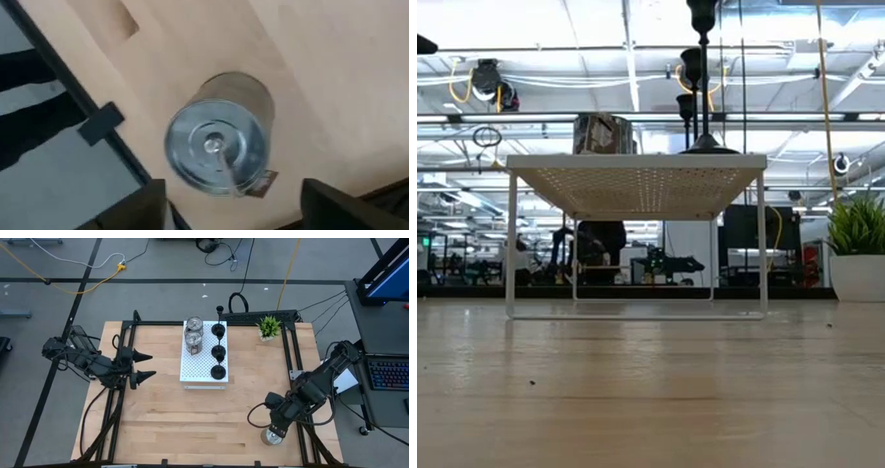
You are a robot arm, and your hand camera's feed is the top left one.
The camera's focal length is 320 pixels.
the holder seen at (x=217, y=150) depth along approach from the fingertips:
0.107 metres.
